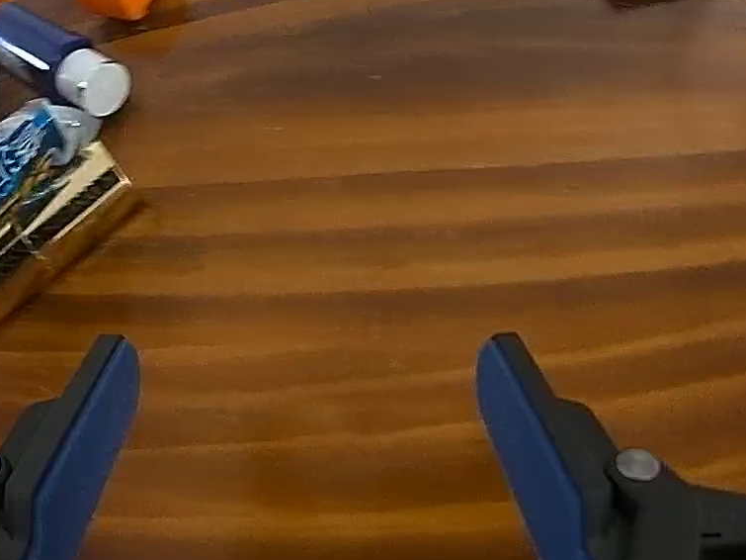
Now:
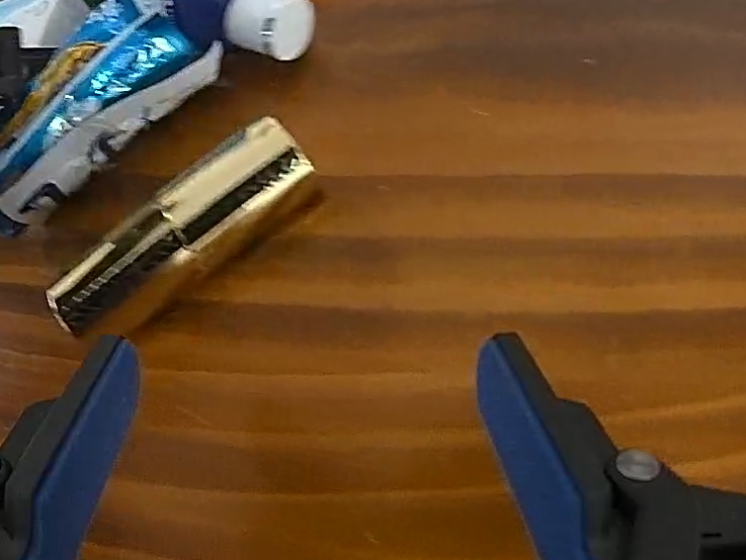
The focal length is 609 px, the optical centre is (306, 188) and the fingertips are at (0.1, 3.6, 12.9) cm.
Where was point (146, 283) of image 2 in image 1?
[4, 282]
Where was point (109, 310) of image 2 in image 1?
out of view
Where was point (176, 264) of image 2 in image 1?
[26, 264]
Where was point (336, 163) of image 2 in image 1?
[155, 179]
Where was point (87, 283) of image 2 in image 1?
out of view
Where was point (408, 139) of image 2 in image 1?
[213, 154]
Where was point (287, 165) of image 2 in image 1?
[108, 183]
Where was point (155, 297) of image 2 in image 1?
[13, 293]
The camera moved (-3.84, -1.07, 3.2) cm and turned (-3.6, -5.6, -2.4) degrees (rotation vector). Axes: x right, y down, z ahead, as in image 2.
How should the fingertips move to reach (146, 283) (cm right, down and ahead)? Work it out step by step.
In image 1: (4, 282)
Lens distortion: too large to triangulate
Estimated depth ≈ 15.5 cm
Right of the camera ≈ -4.2 cm
Down from the camera ≈ 2.5 cm
From the fingertips = (right, down, depth) − fingertips = (-4.2, 2.5, 15.5) − (0.1, 3.6, 12.9) = (-4.3, -1.1, 2.6) cm
Would closing now pinch that exact spot? no
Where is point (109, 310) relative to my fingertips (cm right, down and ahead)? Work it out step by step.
In image 1: out of view, so can't triangulate
Estimated depth ≈ 15.4 cm
Right of the camera ≈ -5.3 cm
Down from the camera ≈ 3.2 cm
From the fingertips = (right, down, depth) − fingertips = (-5.3, 3.2, 15.4) − (0.1, 3.6, 12.9) = (-5.4, -0.4, 2.5) cm
Would closing now pinch that exact spot? no
